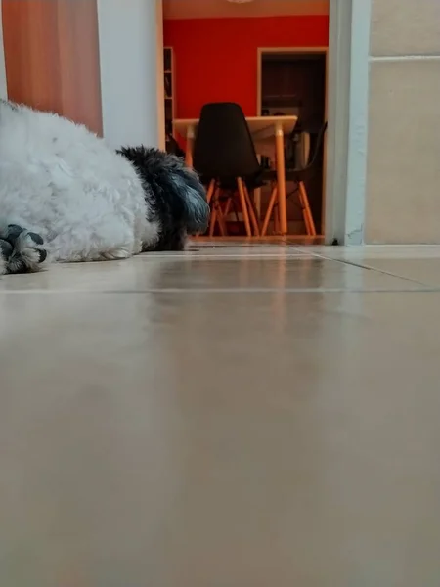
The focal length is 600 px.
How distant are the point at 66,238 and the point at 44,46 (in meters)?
1.23

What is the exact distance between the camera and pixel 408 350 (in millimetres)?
332

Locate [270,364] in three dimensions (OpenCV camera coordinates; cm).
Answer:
(3, 4, 30)

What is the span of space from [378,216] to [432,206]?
0.16m

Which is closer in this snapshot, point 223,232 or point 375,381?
point 375,381

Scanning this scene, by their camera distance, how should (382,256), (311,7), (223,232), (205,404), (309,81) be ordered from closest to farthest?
(205,404), (382,256), (223,232), (311,7), (309,81)

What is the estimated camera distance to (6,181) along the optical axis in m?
0.92

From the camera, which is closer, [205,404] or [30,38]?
[205,404]

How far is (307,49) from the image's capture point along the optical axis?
6.90m

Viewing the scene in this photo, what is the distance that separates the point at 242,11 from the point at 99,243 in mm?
6286

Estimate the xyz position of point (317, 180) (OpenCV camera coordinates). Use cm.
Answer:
(123, -142, 752)

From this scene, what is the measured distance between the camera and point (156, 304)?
511mm

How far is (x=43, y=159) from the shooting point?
997 millimetres

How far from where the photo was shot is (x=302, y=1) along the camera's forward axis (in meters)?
6.36

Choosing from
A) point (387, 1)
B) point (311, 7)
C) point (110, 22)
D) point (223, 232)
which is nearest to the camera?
point (387, 1)

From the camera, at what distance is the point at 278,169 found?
401 cm

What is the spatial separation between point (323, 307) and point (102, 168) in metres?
0.72

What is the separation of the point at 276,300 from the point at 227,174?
3725mm

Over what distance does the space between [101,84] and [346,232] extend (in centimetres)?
109

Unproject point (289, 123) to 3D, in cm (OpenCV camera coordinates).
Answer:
(47, -113, 397)

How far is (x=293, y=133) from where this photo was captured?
6238 millimetres

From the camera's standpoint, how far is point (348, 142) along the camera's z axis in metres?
1.74

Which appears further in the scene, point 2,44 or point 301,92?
point 301,92
